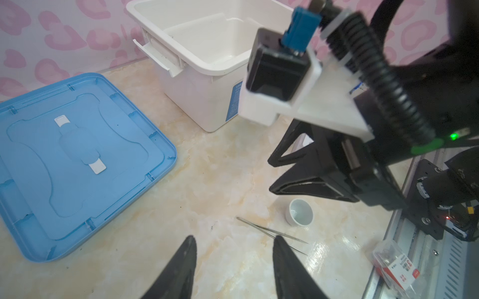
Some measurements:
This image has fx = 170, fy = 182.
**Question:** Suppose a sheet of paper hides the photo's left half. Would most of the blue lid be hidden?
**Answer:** yes

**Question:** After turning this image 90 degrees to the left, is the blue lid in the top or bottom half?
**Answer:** bottom

